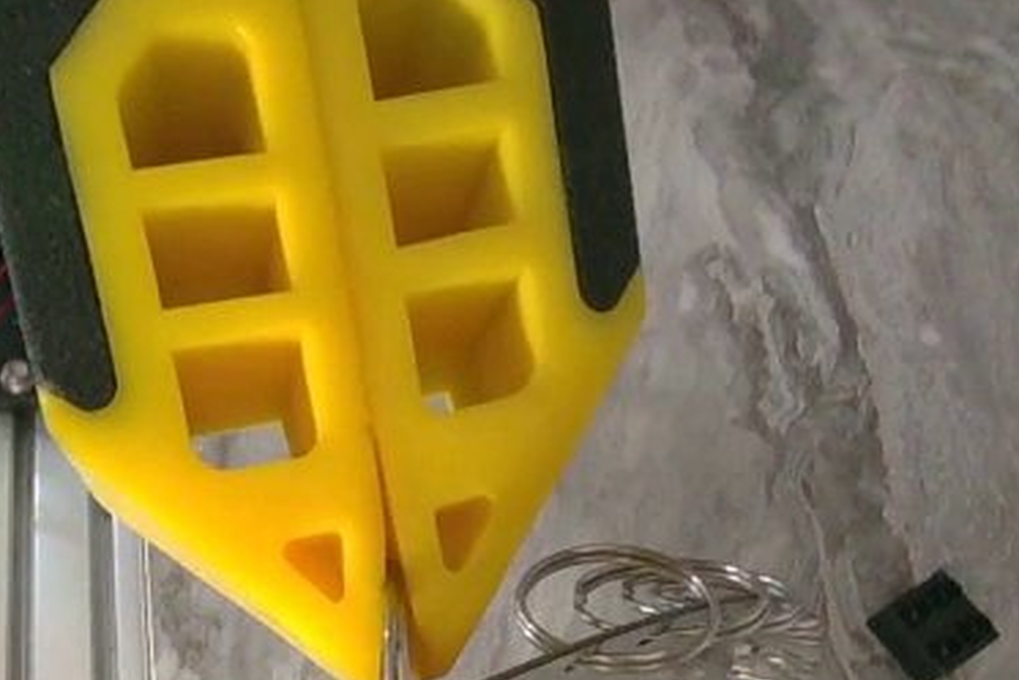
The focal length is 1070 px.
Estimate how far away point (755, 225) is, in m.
0.524
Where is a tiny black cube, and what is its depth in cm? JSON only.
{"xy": [932, 626], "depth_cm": 40.1}
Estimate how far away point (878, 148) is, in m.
0.560
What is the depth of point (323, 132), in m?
0.084
